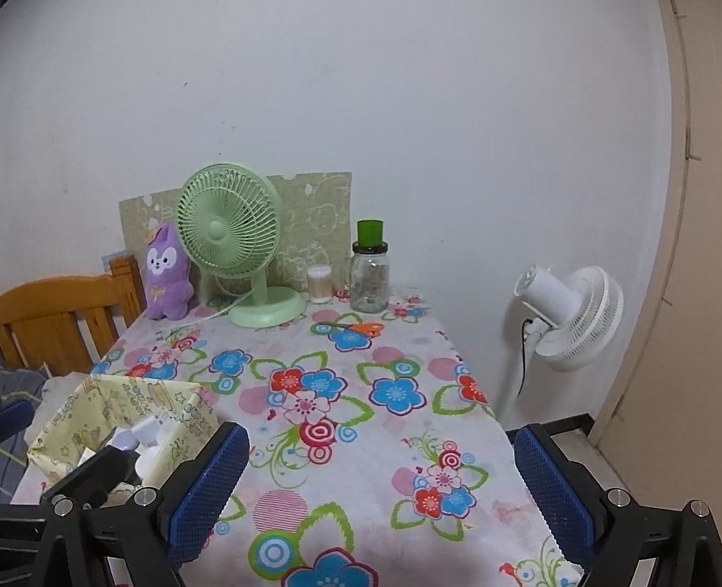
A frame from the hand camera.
Depth-wise, of the spot at (x=534, y=152) and the spot at (x=502, y=384), the nearer is the spot at (x=534, y=152).
The z-distance from the camera to the spot at (x=292, y=278) is 80 centimeters.
In this image, the depth of the spot at (x=401, y=512) is roughly 28 centimeters.
The nearer to the camera, of the spot at (x=231, y=397) and the spot at (x=350, y=149), is the spot at (x=231, y=397).
The camera sees the spot at (x=105, y=419) at a depth of 33 centimeters.
